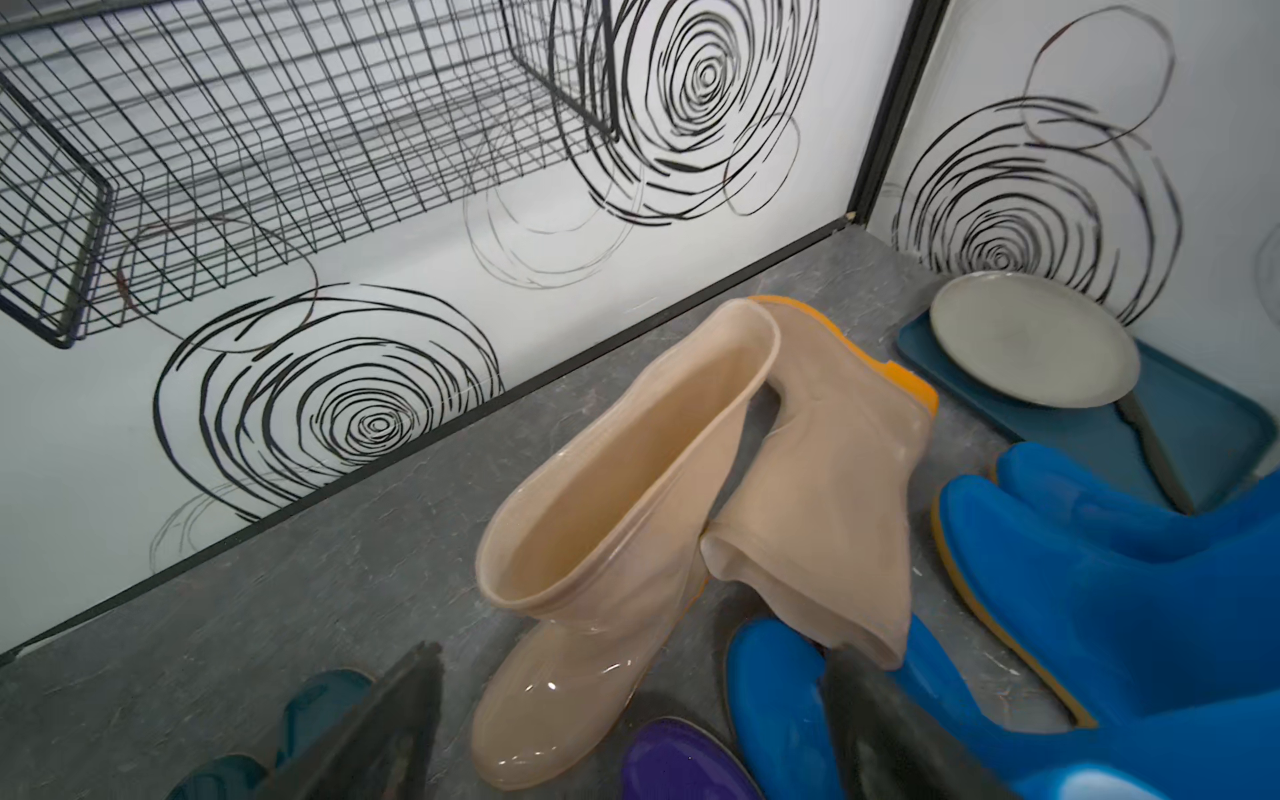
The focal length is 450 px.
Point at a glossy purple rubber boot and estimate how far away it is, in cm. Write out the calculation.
Location: (677, 765)
Edges: (624, 758), (736, 758)
Size in the image = 736 - 624 = 112 px
True size: about 7.8 cm
Distance = focal length * true size / size in the image = 450 * 7.8 / 112 = 31.3 cm
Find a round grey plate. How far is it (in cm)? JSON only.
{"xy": [1024, 335], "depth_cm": 53.2}
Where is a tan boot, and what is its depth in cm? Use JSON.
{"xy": [589, 559], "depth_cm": 16.0}
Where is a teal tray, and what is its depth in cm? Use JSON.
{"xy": [1095, 435], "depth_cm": 46.3}
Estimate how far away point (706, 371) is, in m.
0.21
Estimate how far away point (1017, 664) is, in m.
0.36
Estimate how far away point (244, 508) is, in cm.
48.4
